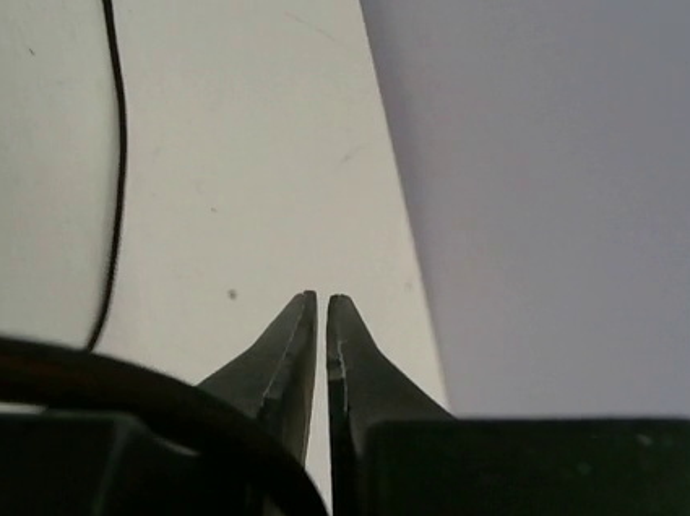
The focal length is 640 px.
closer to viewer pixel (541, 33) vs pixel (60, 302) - Pixel (60, 302)
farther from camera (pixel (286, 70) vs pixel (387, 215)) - Pixel (387, 215)
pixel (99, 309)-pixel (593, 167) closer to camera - Pixel (99, 309)
